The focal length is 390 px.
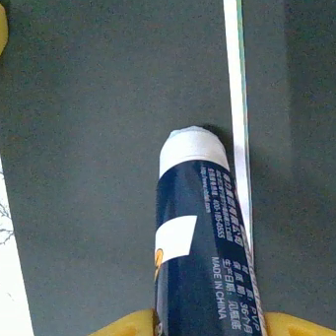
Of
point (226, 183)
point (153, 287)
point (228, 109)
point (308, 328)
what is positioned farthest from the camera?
point (153, 287)

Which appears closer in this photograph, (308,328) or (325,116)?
(308,328)

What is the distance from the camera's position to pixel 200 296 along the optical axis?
7.8 cm

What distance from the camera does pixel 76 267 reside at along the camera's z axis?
0.172 m

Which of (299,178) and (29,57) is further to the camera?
(29,57)

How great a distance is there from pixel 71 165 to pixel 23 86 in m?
0.037

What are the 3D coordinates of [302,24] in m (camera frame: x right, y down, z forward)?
(0.043, -0.047, 0.123)

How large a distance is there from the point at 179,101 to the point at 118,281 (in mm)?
80

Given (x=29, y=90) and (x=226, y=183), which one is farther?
(x=29, y=90)

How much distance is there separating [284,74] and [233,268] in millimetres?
73

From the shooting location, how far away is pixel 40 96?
16.3 centimetres

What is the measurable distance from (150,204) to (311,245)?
0.063 m

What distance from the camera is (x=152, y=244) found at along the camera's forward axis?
156mm

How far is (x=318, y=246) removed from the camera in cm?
13.2

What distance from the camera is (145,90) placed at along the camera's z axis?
5.75 inches

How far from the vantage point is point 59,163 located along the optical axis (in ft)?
0.543

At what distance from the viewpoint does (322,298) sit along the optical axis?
135mm

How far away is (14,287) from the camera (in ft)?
0.618

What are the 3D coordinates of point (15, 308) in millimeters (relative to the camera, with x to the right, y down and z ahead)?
(-74, 68, 191)

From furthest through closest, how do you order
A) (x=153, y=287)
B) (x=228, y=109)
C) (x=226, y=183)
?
(x=153, y=287) → (x=228, y=109) → (x=226, y=183)

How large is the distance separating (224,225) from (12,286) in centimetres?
13.5

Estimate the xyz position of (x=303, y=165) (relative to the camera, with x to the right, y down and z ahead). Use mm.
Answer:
(47, -1, 130)
